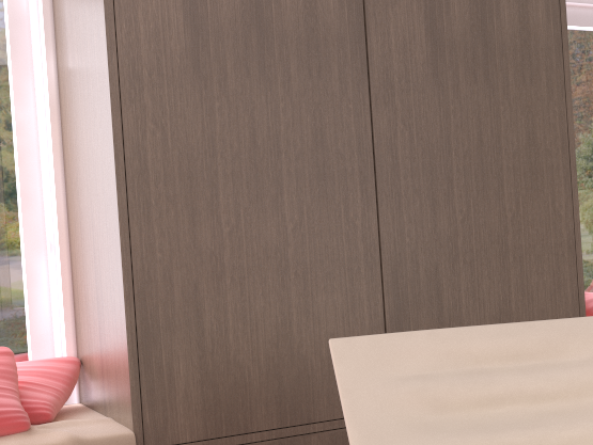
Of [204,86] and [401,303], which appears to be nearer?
[204,86]

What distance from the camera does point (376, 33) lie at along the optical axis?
259cm

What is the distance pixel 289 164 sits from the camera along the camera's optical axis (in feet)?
8.07

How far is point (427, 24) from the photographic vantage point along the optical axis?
2662 millimetres

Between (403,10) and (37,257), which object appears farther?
(37,257)

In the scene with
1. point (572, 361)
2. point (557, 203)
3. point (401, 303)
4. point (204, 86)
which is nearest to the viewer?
point (572, 361)

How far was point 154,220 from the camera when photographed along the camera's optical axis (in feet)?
7.56

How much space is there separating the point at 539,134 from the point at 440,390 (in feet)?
4.29

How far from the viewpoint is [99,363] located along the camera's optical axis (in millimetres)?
2535

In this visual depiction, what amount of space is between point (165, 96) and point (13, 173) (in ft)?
2.53

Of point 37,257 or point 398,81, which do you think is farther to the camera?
point 37,257

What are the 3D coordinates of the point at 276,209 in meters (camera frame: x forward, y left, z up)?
(2.44, 0.05, 0.03)

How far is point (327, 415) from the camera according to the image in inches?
97.0

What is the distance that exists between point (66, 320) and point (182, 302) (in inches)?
24.6

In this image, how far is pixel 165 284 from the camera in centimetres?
231

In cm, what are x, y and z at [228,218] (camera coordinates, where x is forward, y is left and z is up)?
(238, 17, 1)

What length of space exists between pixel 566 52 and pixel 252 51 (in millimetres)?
1027

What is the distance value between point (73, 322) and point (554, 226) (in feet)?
4.77

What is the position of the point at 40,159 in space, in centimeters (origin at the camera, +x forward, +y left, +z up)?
(289, 77, 19)

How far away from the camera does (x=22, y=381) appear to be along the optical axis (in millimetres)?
2553

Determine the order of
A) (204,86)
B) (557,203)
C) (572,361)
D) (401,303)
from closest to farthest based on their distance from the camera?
(572,361)
(204,86)
(401,303)
(557,203)

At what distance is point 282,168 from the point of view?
2453 millimetres

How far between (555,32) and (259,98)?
100 centimetres
